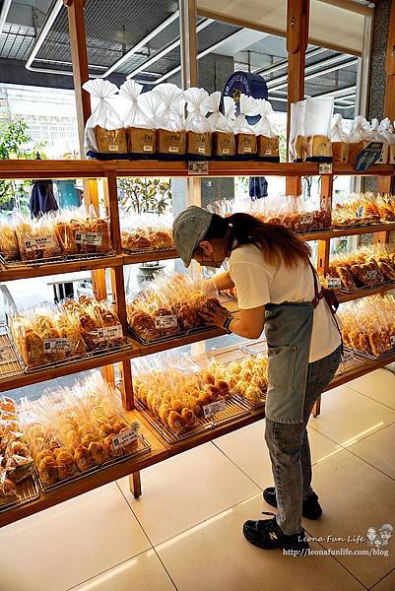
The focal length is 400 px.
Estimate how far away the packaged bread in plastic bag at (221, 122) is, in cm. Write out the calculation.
Endpoints: (216, 91), (224, 158)
Physical size ≈ 32.1 cm
Size in pixels = sqrt((224 - 216)^2 + (158 - 91)^2) = 67 px
Distance from the camera = focal length * physical size / size in pixels = 400 * 32.1 / 67 = 191.6 cm
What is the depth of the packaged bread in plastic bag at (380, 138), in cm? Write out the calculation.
Endpoints: (376, 118), (383, 164)
Physical size ≈ 30.1 cm
Size in pixels = sqrt((383 - 376)^2 + (164 - 118)^2) = 47 px
Distance from the camera = focal length * physical size / size in pixels = 400 * 30.1 / 47 = 256.2 cm
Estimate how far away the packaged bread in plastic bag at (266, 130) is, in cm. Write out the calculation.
Endpoints: (261, 99), (270, 160)
Physical size ≈ 31.7 cm
Size in pixels = sqrt((270 - 261)^2 + (160 - 99)^2) = 62 px
Distance from the camera = focal length * physical size / size in pixels = 400 * 31.7 / 62 = 204.5 cm
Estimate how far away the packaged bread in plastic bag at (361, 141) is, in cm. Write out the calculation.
Endpoints: (353, 120), (354, 166)
Physical size ≈ 28.4 cm
Size in pixels = sqrt((354 - 353)^2 + (166 - 120)^2) = 46 px
Distance from the camera = focal length * physical size / size in pixels = 400 * 28.4 / 46 = 247.0 cm
